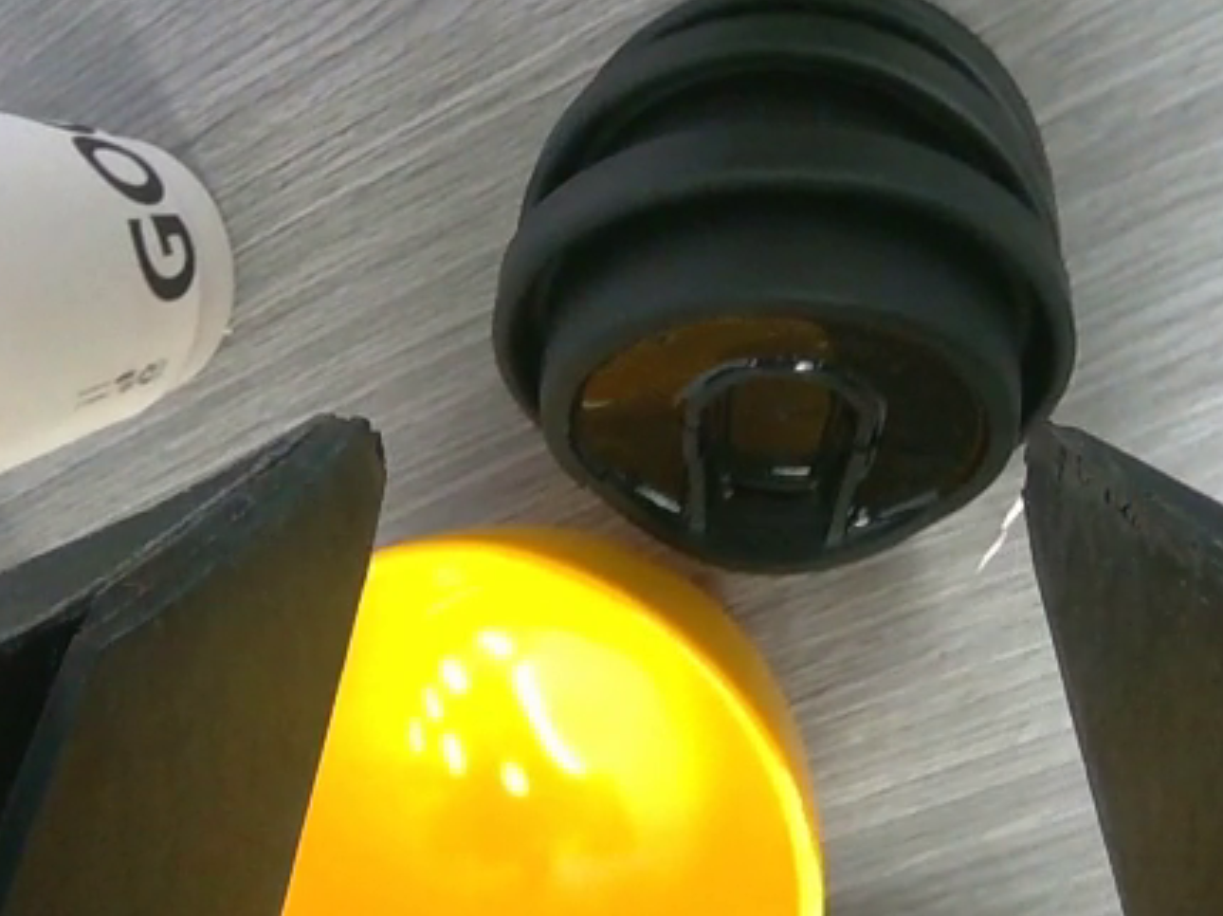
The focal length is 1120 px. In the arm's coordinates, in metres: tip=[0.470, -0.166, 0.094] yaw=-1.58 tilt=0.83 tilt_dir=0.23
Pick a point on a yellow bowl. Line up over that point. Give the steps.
Yellow bowl: pixel (561, 797)
Going straight down, the gripper lands at: (729, 427)
Error right in the image ≈ -0.044 m
Error up in the image ≈ -0.084 m
Image right, in the arm's axes = (cos(yaw), sin(yaw)) = (cos(-1.58), sin(-1.58)) = (-0.009, -1.000)
Image up, in the arm's axes = (-sin(yaw), cos(yaw)) = (1.000, -0.009)
Move = error right × image right + error up × image up = -0.044 × (-0.009, -1.000) + (-0.084) × (1.000, -0.009) = (-0.084, 0.045) m
Target = tip + move = (0.470, -0.166) + (-0.084, 0.045) = (0.386, -0.121) m
Length of the move = √((-0.084)² + 0.045²) = 0.095 m
Lined up before the move (within 0.02 m)? 0.095 ≥ 0.02, so no
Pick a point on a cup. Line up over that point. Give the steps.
Cup: pixel (24, 280)
Going straight down, the gripper lands at: (729, 427)
Error right in the image ≈ -0.121 m
Error up in the image ≈ 0.021 m
Image right, in the arm's axes = (cos(yaw), sin(yaw)) = (cos(-1.58), sin(-1.58)) = (-0.009, -1.000)
Image up, in the arm's axes = (-sin(yaw), cos(yaw)) = (1.000, -0.009)
Move = error right × image right + error up × image up = -0.121 × (-0.009, -1.000) + 0.021 × (1.000, -0.009) = (0.022, 0.121) m
Target = tip + move = (0.470, -0.166) + (0.022, 0.121) = (0.492, -0.045) m
Length of the move = √(0.022² + 0.121²) = 0.123 m
Lined up before the move (within 0.02 m)? 0.123 ≥ 0.02, so no
